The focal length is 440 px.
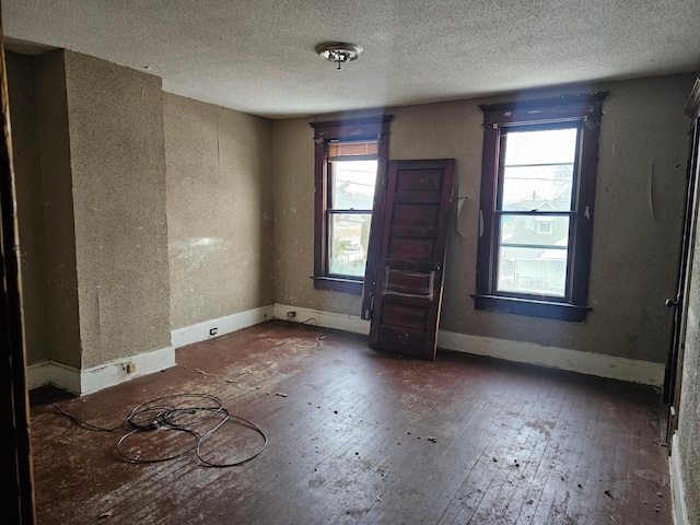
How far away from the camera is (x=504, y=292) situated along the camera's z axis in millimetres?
4320

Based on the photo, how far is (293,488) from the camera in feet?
7.56

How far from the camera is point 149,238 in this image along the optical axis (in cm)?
381

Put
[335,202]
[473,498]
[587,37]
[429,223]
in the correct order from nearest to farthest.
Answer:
[473,498]
[587,37]
[429,223]
[335,202]

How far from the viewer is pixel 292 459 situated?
2.57 metres

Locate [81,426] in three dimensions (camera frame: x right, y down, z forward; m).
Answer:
(-1.79, 1.09, 2.93)

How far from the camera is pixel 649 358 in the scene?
3682mm

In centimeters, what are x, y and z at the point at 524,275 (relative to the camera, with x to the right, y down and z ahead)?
(167, 12, 423)

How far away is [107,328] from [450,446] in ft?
9.09

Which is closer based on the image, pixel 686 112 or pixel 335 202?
pixel 686 112

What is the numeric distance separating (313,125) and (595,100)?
295cm

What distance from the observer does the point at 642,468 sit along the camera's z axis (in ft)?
8.21

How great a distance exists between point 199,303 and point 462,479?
336 centimetres

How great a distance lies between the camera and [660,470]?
2477mm

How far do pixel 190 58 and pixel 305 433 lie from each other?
2785mm

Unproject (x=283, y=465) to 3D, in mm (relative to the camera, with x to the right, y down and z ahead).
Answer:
(-378, 1157, 2514)

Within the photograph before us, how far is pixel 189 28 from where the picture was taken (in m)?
2.70

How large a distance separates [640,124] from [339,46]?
257 cm

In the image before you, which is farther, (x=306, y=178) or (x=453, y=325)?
(x=306, y=178)

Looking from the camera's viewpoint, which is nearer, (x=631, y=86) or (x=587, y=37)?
(x=587, y=37)

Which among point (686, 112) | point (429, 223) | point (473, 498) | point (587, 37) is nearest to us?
point (473, 498)

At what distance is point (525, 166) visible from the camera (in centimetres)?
415

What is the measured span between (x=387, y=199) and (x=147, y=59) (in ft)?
8.33
